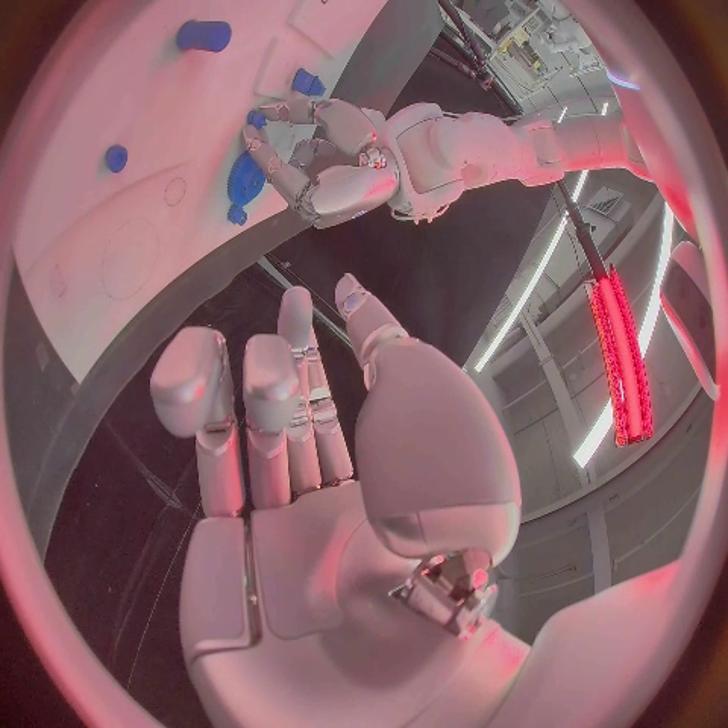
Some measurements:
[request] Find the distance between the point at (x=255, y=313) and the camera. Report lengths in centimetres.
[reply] Roughly 73.7 centimetres.
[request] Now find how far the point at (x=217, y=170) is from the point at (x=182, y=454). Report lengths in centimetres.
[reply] roughly 67.8 centimetres
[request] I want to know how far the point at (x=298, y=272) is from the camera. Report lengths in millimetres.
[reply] 994 millimetres, roughly.
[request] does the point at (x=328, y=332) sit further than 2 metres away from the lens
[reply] No.
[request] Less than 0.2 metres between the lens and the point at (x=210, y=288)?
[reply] No.
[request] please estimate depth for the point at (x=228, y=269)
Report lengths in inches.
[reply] The point at (x=228, y=269) sits about 11.7 inches away.
